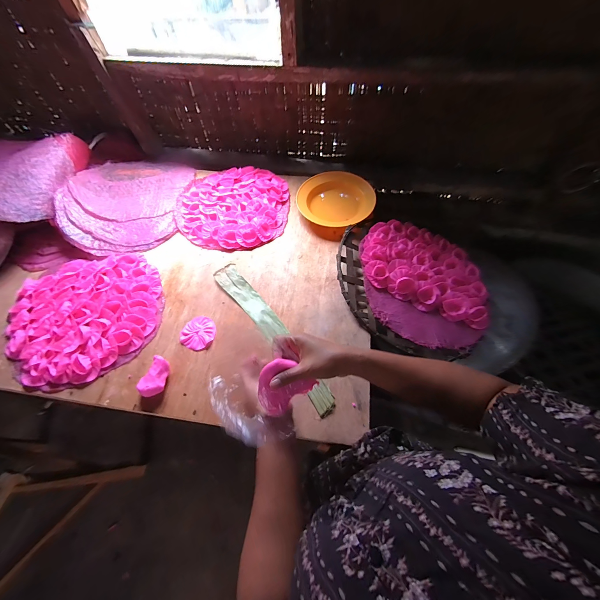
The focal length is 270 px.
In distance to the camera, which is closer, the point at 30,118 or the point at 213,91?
the point at 213,91

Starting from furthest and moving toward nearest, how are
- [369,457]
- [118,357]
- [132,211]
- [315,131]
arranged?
1. [315,131]
2. [132,211]
3. [118,357]
4. [369,457]

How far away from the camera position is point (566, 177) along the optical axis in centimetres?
75.0

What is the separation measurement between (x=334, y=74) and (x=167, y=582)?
1880 mm

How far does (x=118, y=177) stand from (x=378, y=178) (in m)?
0.883

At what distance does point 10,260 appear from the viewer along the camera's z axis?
70.1 centimetres

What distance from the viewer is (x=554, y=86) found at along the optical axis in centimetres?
72.8

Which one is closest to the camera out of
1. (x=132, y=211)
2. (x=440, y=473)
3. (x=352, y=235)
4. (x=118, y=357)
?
(x=440, y=473)

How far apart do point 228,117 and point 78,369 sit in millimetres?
856

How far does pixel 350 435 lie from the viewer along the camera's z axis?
483 millimetres

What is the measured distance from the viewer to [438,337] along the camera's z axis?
611mm

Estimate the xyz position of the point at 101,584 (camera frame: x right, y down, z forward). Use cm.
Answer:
(-82.0, 117.5, 110.5)

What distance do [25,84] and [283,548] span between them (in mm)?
1506

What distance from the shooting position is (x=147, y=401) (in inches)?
20.95

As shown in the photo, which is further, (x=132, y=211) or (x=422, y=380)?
(x=132, y=211)

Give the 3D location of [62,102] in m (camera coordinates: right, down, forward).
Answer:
(-0.841, -0.699, 0.946)

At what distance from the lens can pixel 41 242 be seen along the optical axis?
726 millimetres

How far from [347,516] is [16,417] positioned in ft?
6.872

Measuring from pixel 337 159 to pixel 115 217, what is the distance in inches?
28.49

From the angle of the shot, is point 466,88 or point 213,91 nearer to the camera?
point 466,88

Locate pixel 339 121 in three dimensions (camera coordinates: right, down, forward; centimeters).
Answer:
(12.5, -55.7, 83.6)

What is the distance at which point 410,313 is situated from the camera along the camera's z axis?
0.624 metres

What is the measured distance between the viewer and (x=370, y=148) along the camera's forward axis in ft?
2.935
